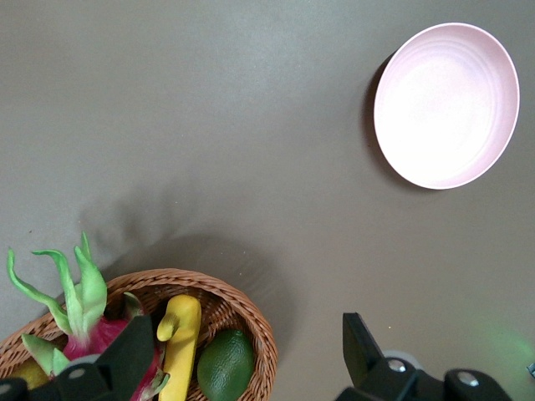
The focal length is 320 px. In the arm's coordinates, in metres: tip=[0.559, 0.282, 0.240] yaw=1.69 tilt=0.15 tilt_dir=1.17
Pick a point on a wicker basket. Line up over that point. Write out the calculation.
Wicker basket: pixel (153, 294)
Going straight down, the gripper lands at: (232, 213)
Offset right in the picture ≈ -0.100 m
Offset up in the picture ≈ -0.095 m
Picture right, in the arm's axes = (cos(yaw), sin(yaw)) = (cos(1.69), sin(1.69)) = (-0.119, 0.993)
Picture up, in the arm's axes = (-sin(yaw), cos(yaw)) = (-0.993, -0.119)
Move = offset right × picture right + offset up × picture up = -0.100 × (-0.119, 0.993) + (-0.095) × (-0.993, -0.119) = (0.106, -0.088) m
Target = tip + move = (0.559, 0.282) + (0.106, -0.088) = (0.665, 0.194) m
Distance to move = √(0.106² + (-0.088)²) = 0.138 m
Lined up already (within 0.02 m)? 0.138 ≥ 0.02, so no
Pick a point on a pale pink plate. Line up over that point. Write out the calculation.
Pale pink plate: pixel (448, 93)
Going straight down, the gripper lands at: (232, 213)
Offset right in the picture ≈ 0.280 m
Offset up in the picture ≈ 0.145 m
Picture right, in the arm's axes = (cos(yaw), sin(yaw)) = (cos(1.69), sin(1.69)) = (-0.119, 0.993)
Picture up, in the arm's axes = (-sin(yaw), cos(yaw)) = (-0.993, -0.119)
Move = offset right × picture right + offset up × picture up = 0.280 × (-0.119, 0.993) + 0.145 × (-0.993, -0.119) = (-0.177, 0.261) m
Target = tip + move = (0.559, 0.282) + (-0.177, 0.261) = (0.382, 0.543) m
Distance to move = √((-0.177)² + 0.261²) = 0.315 m
Lined up already (within 0.02 m)? 0.315 ≥ 0.02, so no
